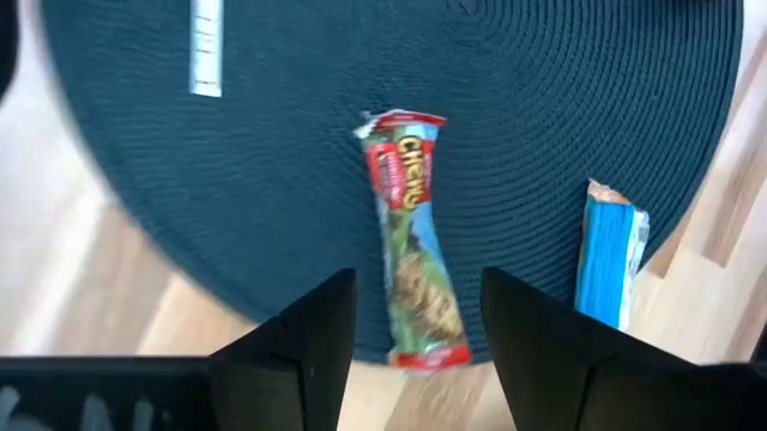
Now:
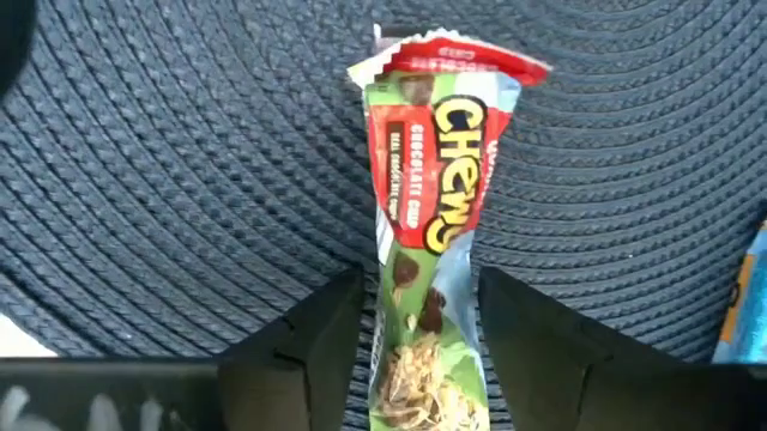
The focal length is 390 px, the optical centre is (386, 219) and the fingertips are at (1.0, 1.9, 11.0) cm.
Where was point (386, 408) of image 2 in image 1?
[397, 299]
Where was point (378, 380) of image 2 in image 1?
[392, 285]
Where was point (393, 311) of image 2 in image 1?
[393, 243]
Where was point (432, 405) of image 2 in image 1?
[422, 295]
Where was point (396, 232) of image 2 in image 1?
[388, 203]
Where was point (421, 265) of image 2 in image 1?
[403, 217]
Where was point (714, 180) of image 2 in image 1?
[555, 171]
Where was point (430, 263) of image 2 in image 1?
[408, 216]
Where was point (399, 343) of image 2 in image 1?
[398, 260]
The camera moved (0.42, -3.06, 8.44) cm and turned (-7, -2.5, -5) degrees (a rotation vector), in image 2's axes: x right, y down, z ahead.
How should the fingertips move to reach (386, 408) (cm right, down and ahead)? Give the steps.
Same point in image 1: (397, 299)
Lens distortion: small
With the camera's turn undone = (397, 299) rotated by (7, 2.5, 5) degrees = (409, 252)
Parallax in y = 252 - 408 = -156 px
Pixels from centre = 252 - 219 = 33 px
Depth = (focal length * move down - pixels from centre * move ahead) / parallax = (390 * (-3.06) - 33 * 8.44) / (-156) = (-1193.4 - 278.52) / (-156) = -1471.92 / (-156) = 9.4 cm
Right of the camera = (x - centre x) * depth / focal length = (386 - 386) * 9.4 / 390 = 0.0 cm
Down from the camera = (y - centre y) * depth / focal length = (408 - 219) * 9.4 / 390 = 4.6 cm
From the fingertips = (right, down, depth) - fingertips = (0.0, 4.6, 9.4) - (1.0, 1.9, 11.0) = (-1.0, 2.7, -1.6) cm
Is that point where the fingertips would close? no
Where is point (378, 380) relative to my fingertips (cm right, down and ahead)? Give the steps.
Same point in image 1: (392, 285)
Lens distortion: small
With the camera's turn undone = (392, 285) rotated by (7, 2.5, 5) degrees = (405, 238)
Parallax in y = 238 - 380 = -142 px
Pixels from centre = 238 - 219 = 19 px
Depth = (focal length * move down - pixels from centre * move ahead) / parallax = (390 * (-3.06) - 19 * 8.44) / (-142) = (-1193.4 - 160.36) / (-142) = -1353.76 / (-142) = 9.5 cm
Right of the camera = (x - centre x) * depth / focal length = (378 - 386) * 9.5 / 390 = -0.2 cm
Down from the camera = (y - centre y) * depth / focal length = (380 - 219) * 9.5 / 390 = 3.9 cm
From the fingertips = (right, down, depth) - fingertips = (-0.2, 3.9, 9.5) - (1.0, 1.9, 11.0) = (-1.2, 2.0, -1.5) cm
Is that point where the fingertips would close? maybe
